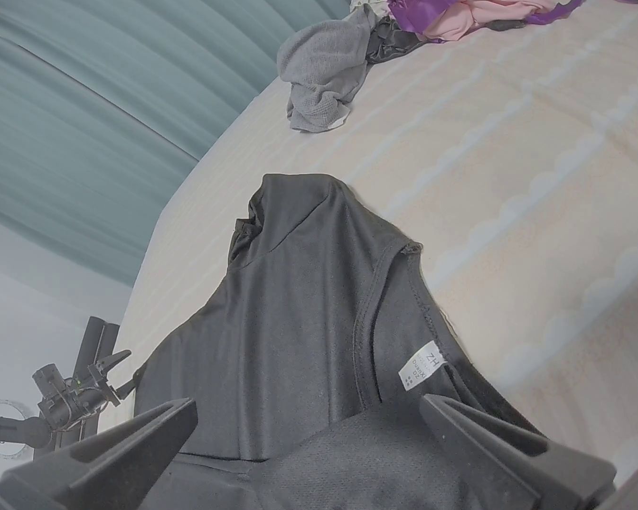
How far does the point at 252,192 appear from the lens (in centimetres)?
43.0

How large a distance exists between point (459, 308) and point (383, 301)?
0.051 meters

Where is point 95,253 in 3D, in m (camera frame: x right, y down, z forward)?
(-2.121, -0.066, 1.809)

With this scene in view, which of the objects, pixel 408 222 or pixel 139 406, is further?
pixel 139 406

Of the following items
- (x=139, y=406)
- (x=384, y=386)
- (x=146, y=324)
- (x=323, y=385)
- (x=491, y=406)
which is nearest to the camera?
(x=491, y=406)

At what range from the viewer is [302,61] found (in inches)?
13.69

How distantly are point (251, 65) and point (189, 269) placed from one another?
1.336 meters

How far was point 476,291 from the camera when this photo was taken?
13.6 cm

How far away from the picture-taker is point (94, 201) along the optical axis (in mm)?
1464

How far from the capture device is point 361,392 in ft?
0.474

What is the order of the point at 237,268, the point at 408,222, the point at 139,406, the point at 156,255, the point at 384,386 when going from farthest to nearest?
the point at 156,255
the point at 139,406
the point at 237,268
the point at 408,222
the point at 384,386

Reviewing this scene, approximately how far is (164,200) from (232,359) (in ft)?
6.096

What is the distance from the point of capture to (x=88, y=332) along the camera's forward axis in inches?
61.15

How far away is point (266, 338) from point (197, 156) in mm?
1656

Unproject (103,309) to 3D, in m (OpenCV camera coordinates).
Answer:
(-2.092, 0.480, 1.830)

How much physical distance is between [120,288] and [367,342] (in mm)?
2949

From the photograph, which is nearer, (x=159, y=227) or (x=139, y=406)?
(x=139, y=406)

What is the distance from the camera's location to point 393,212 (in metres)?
0.207

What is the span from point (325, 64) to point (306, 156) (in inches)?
6.33

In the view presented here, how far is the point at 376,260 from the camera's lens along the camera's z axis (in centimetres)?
18.5

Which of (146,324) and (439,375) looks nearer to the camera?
(439,375)

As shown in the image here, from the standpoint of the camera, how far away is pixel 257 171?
47.0 cm

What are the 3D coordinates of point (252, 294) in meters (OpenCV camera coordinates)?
(-0.075, 0.044, 0.268)
